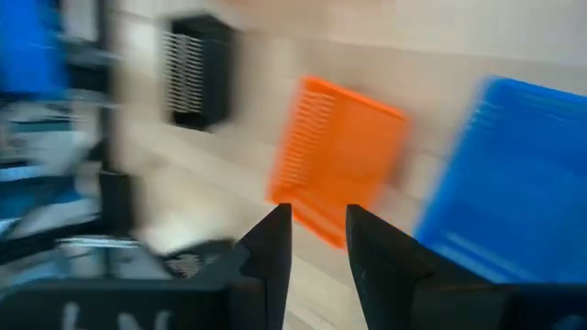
Compute the distance along the gripper's forward axis from the finger tips to the black basket at pixel (198, 37).
Answer:
35 cm.
What depth does the camera see the blue basket at pixel (504, 223) at?
Answer:
26 cm.
Tell me the sideways offset of the blue basket at pixel (504, 223) relative to the end effector.
Answer:
18 cm to the right.
